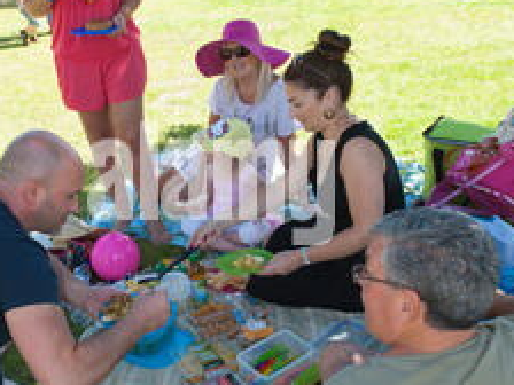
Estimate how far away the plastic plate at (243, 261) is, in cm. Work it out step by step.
Endpoints: (217, 261), (269, 259)
True size ~ 32.1 cm
Size in pixels = sqrt((269 - 217)**2 + (261 - 259)**2) = 52 px
Focal length ~ 640 px
Distance = focal length * true size / size in pixels = 640 * 32.1 / 52 = 395.1 cm
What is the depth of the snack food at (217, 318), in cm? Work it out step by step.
Endpoints: (190, 320), (237, 320)
True size ~ 27.3 cm
Size in pixels = 237 - 190 = 47 px
Distance = focal length * true size / size in pixels = 640 * 27.3 / 47 = 371.7 cm
